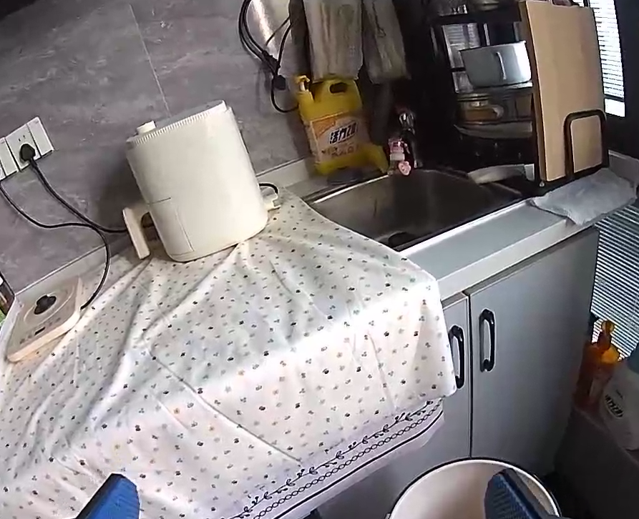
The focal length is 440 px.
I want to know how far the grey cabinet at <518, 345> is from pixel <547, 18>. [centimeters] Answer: 55.4 cm
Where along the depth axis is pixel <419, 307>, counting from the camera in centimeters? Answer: 54.6 cm
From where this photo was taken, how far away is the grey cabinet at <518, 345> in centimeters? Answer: 70.2 cm
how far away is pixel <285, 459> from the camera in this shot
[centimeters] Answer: 54.1 cm
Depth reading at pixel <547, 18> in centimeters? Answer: 54.2 cm
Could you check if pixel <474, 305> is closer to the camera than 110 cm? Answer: yes
